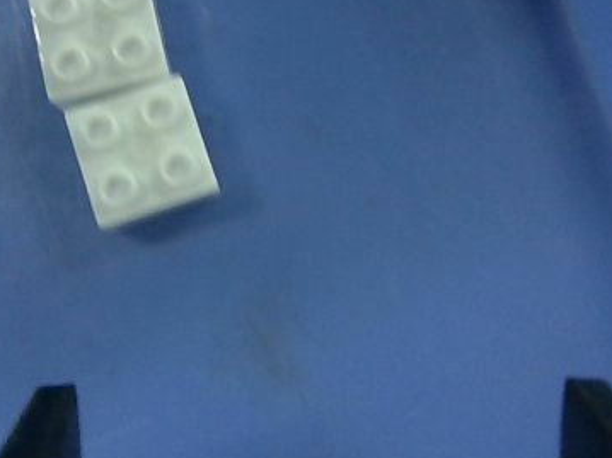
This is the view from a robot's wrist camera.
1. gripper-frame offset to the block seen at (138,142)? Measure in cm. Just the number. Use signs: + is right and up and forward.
(-4.3, 4.5, 5.2)
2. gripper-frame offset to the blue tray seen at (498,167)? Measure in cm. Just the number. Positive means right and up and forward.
(5.6, 3.6, 6.9)
